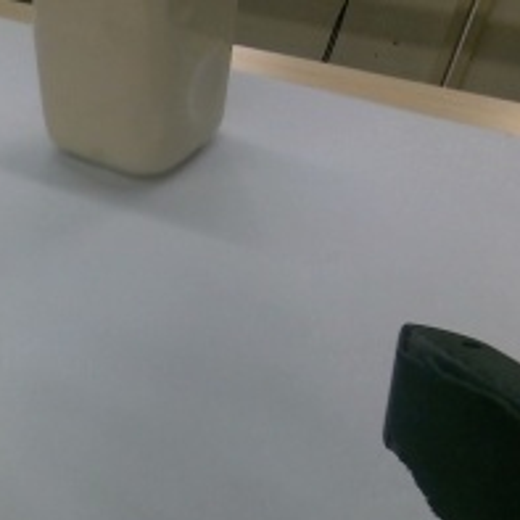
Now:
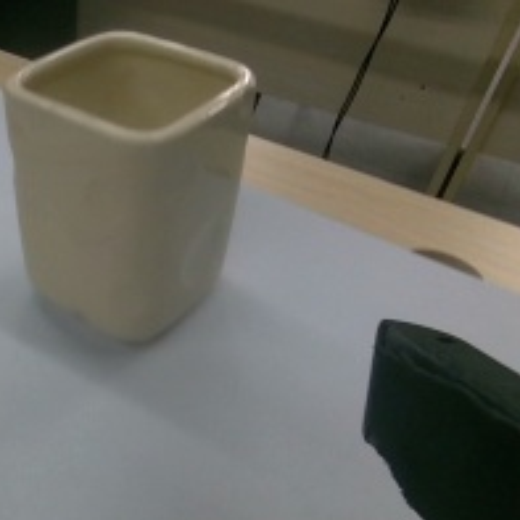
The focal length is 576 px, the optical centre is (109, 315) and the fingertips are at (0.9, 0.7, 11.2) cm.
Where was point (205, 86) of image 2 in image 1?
out of view
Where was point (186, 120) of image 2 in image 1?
out of view
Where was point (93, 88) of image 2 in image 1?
out of view
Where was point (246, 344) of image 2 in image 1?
[252, 179]
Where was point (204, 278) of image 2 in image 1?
[208, 117]
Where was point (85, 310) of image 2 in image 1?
[103, 148]
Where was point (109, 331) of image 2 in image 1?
[124, 167]
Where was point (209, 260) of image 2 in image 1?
[212, 100]
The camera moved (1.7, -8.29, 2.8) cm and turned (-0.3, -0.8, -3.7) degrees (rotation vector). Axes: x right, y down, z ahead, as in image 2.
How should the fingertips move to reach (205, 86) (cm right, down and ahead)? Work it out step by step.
Same point in image 1: out of view, so can't triangulate
Estimated depth ≈ 24.1 cm
Right of the camera = (x - centre x) · depth / focal length = (205 - 109) · 24.1 / 576 = 4.0 cm
Down from the camera = (y - centre y) · depth / focal length = (86 - 315) · 24.1 / 576 = -9.6 cm
Offset = (right, down, depth) - fingertips = (4.0, -9.6, 24.1) - (0.9, 0.7, 11.2) = (3.1, -10.3, 12.9) cm
Is that point where the fingertips would close? no
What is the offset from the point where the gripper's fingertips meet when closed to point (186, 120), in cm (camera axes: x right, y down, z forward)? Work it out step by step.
Same point in image 1: out of view, so can't triangulate
Estimated depth ≈ 20.0 cm
Right of the camera = (x - centre x) · depth / focal length = (186 - 109) · 20.0 / 576 = 2.7 cm
Down from the camera = (y - centre y) · depth / focal length = (120 - 315) · 20.0 / 576 = -6.8 cm
Offset = (right, down, depth) - fingertips = (2.7, -6.8, 20.0) - (0.9, 0.7, 11.2) = (1.8, -7.5, 8.8) cm
Is that point where the fingertips would close? no
